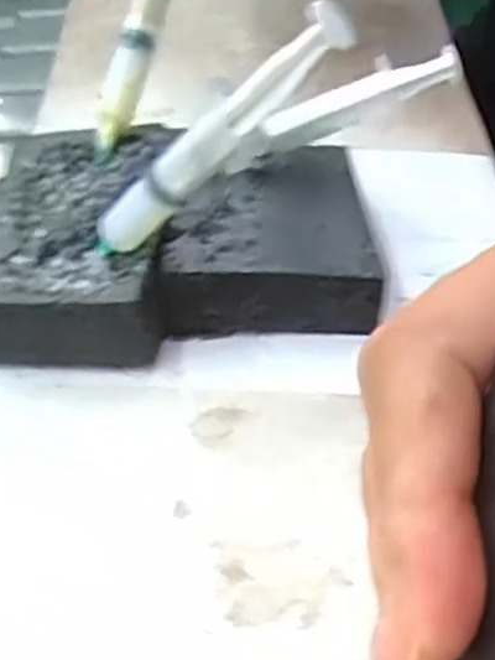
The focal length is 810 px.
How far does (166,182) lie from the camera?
0.294m

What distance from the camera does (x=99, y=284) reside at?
0.318 meters

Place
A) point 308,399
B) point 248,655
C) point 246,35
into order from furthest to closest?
1. point 246,35
2. point 308,399
3. point 248,655

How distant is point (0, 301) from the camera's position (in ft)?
1.012

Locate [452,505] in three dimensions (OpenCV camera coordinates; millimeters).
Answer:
(31, 27, 120)

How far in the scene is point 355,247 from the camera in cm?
32.6

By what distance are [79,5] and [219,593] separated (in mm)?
466

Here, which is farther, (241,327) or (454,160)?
(454,160)

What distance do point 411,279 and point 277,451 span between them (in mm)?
112

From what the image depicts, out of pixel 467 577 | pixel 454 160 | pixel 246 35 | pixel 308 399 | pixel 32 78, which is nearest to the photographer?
pixel 467 577

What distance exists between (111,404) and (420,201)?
0.189 m

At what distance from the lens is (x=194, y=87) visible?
0.482 meters

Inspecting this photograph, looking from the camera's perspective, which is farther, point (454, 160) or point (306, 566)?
point (454, 160)

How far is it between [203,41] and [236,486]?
0.335 meters

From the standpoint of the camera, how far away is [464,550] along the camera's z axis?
0.389 feet

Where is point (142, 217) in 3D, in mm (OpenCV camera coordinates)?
(-39, -41, 307)

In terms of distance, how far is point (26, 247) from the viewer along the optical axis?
336 millimetres

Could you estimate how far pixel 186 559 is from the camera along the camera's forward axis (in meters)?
0.264

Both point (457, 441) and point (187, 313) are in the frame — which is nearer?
point (457, 441)

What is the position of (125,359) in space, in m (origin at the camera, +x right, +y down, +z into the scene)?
(-0.048, 0.012, 0.322)

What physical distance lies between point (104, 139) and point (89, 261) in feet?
0.258

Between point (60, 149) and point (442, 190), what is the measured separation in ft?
0.613

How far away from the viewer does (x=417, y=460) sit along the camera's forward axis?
0.401ft
